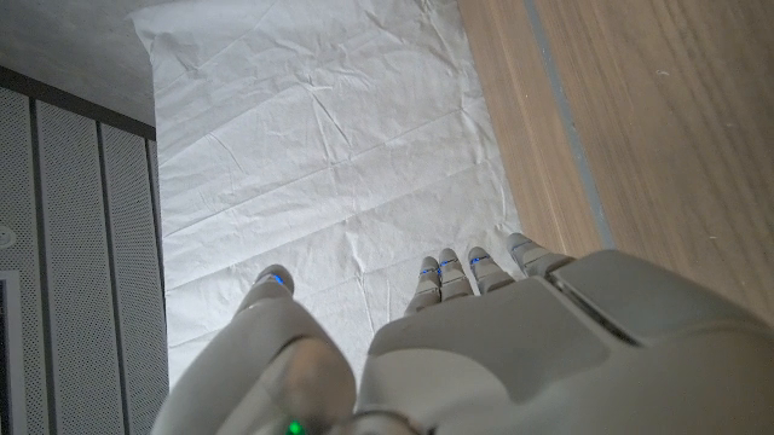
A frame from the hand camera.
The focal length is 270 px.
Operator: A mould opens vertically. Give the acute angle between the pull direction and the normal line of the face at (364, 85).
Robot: ~89 degrees.
